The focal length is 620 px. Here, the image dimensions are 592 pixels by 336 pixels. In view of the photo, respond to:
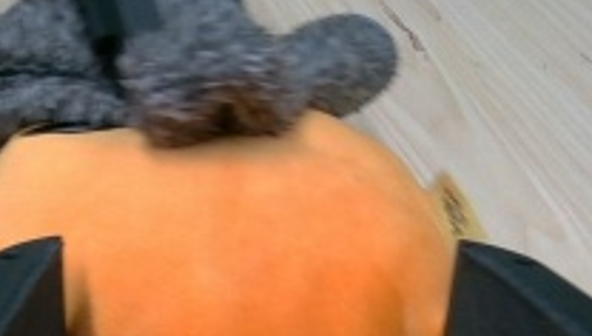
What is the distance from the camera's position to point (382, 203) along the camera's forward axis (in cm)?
11.2

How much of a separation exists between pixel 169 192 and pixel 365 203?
0.125ft

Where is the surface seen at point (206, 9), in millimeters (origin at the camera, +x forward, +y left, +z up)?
(138, 20, 34)

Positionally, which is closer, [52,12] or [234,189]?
[234,189]

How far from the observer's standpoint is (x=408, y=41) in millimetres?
354

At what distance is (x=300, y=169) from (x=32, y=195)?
5.3 centimetres

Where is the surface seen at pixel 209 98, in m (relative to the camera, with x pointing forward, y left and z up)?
(0.124, 0.018, 0.014)

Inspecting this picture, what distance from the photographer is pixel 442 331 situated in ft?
0.33

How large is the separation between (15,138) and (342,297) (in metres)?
0.09

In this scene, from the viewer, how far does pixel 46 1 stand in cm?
14.8

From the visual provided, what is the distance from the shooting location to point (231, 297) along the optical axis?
106 mm

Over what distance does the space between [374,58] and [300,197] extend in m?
0.06

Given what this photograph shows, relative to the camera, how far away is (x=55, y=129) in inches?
5.68

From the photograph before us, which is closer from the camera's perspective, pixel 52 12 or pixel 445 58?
pixel 52 12

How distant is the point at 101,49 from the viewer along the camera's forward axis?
14.3 cm

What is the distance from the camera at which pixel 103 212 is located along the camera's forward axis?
0.378 ft

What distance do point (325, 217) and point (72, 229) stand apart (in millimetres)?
48

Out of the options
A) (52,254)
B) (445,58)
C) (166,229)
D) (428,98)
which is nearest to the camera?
(52,254)

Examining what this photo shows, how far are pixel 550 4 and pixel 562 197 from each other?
0.572ft

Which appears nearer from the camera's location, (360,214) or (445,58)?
(360,214)

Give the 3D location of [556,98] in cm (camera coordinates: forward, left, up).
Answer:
(32.2, -12.1, 3.2)

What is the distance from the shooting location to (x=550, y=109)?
0.32 metres

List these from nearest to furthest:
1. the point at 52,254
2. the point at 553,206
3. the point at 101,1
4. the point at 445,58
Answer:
the point at 52,254, the point at 101,1, the point at 553,206, the point at 445,58
